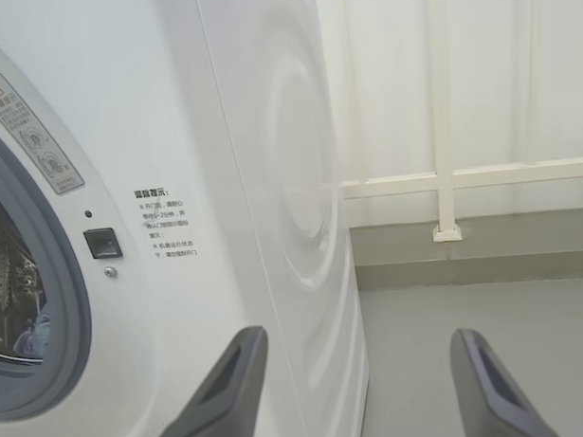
Input: Which is closer: the spot at [61, 157], the spot at [440, 220]?
Output: The spot at [61, 157]
Input: Ranking the spot at [308, 161] and the spot at [233, 67] by distance from the camera, which comes out farther?
Output: The spot at [308, 161]
Input: Please tell me whether the spot at [491, 46] or the spot at [56, 411] is farther from the camera.
Output: The spot at [491, 46]
Input: what depth is the spot at [75, 86] at
Output: 276 mm
Input: If you measured straight from the spot at [233, 67] to the spot at [491, 46] with a ruler, what would you get?
Output: 787 mm
